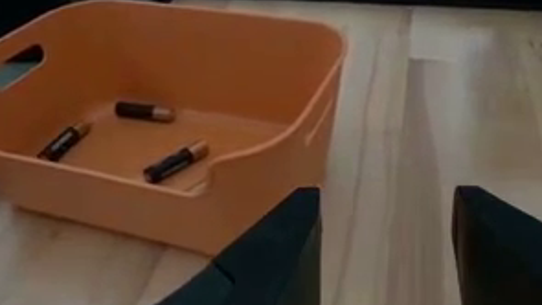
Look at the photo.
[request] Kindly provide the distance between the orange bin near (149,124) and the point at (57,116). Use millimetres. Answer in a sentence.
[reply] Taking depth into account, the orange bin near (149,124) and the point at (57,116) are 58 millimeters apart.
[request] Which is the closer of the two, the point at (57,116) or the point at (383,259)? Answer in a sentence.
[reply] Of the point at (57,116) and the point at (383,259), the shallower in depth is the point at (383,259).
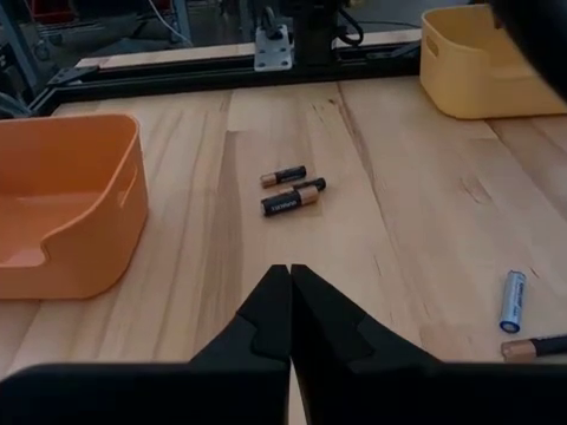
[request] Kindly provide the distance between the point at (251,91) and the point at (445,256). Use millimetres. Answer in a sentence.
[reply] Taking depth into account, the point at (251,91) and the point at (445,256) are 336 millimeters apart.
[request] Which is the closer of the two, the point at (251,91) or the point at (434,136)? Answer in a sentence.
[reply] Of the point at (251,91) and the point at (434,136), the shallower in depth is the point at (434,136).
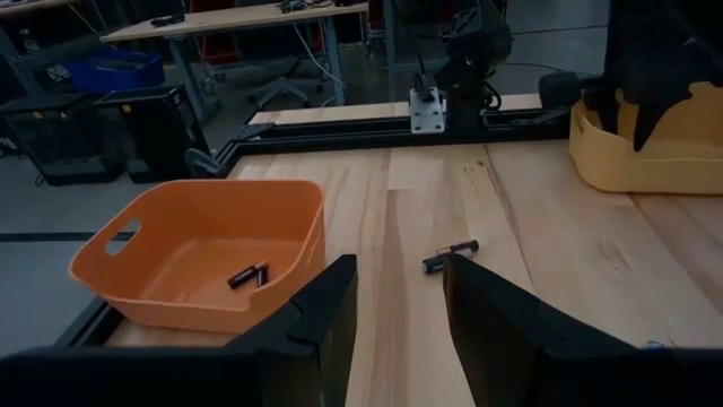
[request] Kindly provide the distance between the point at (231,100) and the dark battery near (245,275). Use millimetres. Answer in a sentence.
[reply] Taking depth into account, the point at (231,100) and the dark battery near (245,275) are 3351 millimeters apart.
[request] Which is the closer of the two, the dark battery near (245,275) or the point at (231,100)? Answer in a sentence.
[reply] Of the dark battery near (245,275) and the point at (231,100), the shallower in depth is the dark battery near (245,275).
